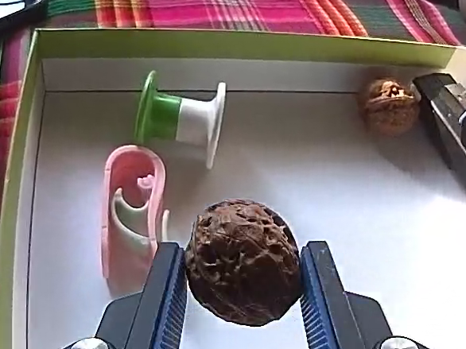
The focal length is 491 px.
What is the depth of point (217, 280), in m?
0.107
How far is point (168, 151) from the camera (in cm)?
20.1
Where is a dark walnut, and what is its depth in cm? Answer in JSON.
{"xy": [240, 272], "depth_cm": 10.6}
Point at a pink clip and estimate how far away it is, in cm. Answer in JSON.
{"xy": [133, 208], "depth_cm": 16.2}
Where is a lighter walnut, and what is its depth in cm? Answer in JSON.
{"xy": [390, 105], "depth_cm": 21.5}
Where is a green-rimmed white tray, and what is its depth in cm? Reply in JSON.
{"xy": [20, 196], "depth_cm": 15.2}
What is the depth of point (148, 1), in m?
0.269
